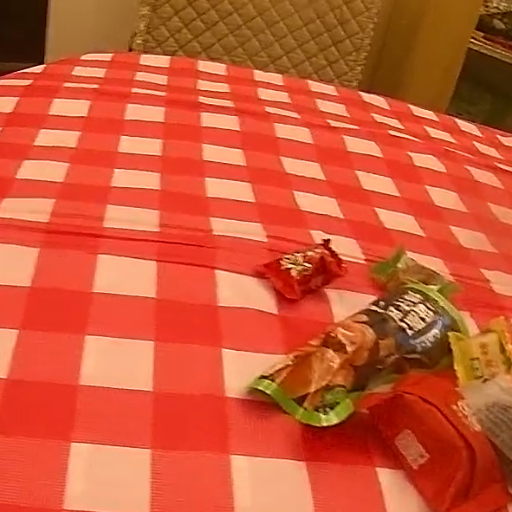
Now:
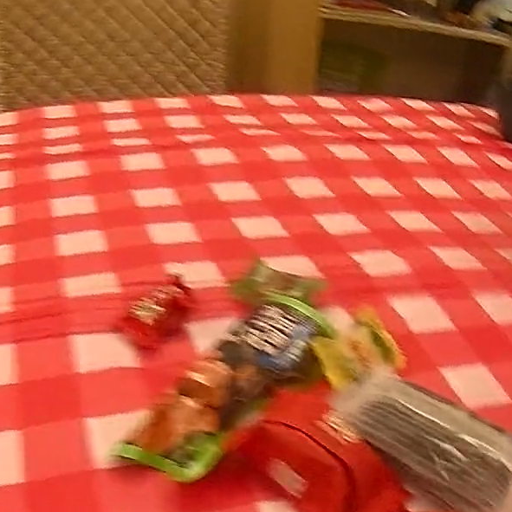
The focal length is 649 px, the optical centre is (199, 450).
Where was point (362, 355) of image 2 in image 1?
[489, 359]
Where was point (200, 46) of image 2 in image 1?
[344, 45]
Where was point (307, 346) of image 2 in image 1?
[442, 336]
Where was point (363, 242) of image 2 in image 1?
[492, 261]
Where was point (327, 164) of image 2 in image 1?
[465, 182]
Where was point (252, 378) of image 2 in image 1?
[390, 349]
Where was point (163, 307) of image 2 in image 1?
[311, 265]
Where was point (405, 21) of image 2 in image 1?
out of view
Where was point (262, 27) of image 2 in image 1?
[406, 42]
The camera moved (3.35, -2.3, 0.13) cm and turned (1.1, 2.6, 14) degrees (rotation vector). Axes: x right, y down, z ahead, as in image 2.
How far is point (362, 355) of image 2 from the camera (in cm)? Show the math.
Match in image 1: (489, 359)
Lens distortion: too large to triangulate
Estimated depth ≈ 27.0 cm
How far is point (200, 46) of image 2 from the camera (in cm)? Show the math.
Match in image 1: (344, 45)
Lens distortion: too large to triangulate
Estimated depth ≈ 100.6 cm
